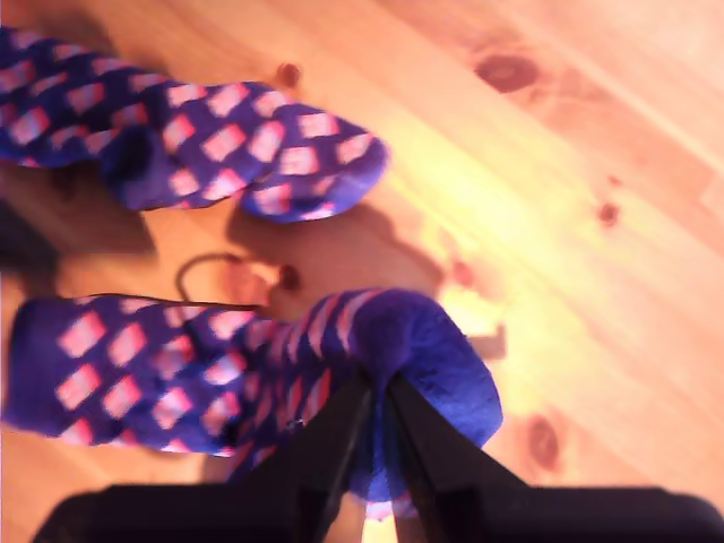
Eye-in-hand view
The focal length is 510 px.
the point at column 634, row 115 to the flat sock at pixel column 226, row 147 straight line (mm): 258
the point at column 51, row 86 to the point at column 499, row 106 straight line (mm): 271
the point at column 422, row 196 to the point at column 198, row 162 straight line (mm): 134
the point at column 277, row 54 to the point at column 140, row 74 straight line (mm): 83
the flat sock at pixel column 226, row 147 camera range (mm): 291
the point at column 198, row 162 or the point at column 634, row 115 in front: point at column 198, row 162
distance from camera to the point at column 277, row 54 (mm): 332
